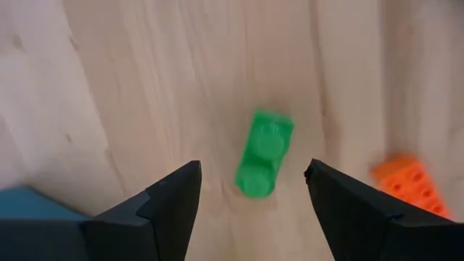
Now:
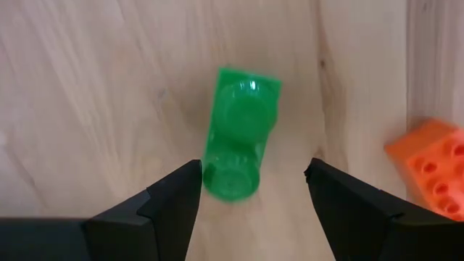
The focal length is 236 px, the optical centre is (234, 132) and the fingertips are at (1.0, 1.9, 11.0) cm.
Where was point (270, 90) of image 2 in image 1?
[286, 130]
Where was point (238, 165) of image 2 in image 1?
[261, 174]
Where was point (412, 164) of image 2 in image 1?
[386, 183]
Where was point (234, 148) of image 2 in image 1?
[260, 163]
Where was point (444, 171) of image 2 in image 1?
[407, 191]
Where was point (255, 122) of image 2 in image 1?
[276, 147]
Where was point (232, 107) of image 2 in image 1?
[260, 138]
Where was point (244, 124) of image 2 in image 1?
[269, 148]
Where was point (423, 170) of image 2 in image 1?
[392, 188]
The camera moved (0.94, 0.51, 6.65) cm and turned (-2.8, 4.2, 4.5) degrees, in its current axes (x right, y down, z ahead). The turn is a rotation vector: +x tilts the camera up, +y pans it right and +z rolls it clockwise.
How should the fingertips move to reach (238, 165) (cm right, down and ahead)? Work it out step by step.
Match in image 1: (261, 174)
Lens distortion: small
Without the rotation = (261, 174) rotated by (2.8, -4.2, -4.5) degrees = (246, 160)
Shift in x = 246 - 238 = 8 px, too small to triangulate
Depth ≈ 10.8 cm
Right of the camera = (x - centre x) · depth / focal length = (238 - 234) · 10.8 / 236 = 0.2 cm
Down from the camera = (y - centre y) · depth / focal length = (165 - 132) · 10.8 / 236 = 1.5 cm
From the fingertips = (right, down, depth) - fingertips = (0.2, 1.5, 10.8) - (1.0, 1.9, 11.0) = (-0.8, -0.4, -0.2) cm
Between the fingers? yes
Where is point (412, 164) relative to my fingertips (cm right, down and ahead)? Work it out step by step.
Match in image 1: (386, 183)
Lens distortion: small
Without the rotation = (386, 183) rotated by (2.8, -4.2, -4.5) degrees = (364, 158)
Shift in x = 364 - 412 = -48 px
Pixels from centre = 364 - 234 = 130 px
Depth = (focal length · move right - pixels from centre · move ahead) / shift = (236 · 0.94 - 130 · 6.65) / (-48) = (221.84 - 864.5) / (-48) = -642.66 / (-48) = 13.4 cm
Right of the camera ≈ 10.3 cm
Down from the camera ≈ 1.8 cm
From the fingertips = (right, down, depth) - fingertips = (10.3, 1.8, 13.4) - (1.0, 1.9, 11.0) = (9.3, -0.1, 2.4) cm
Between the fingers? no
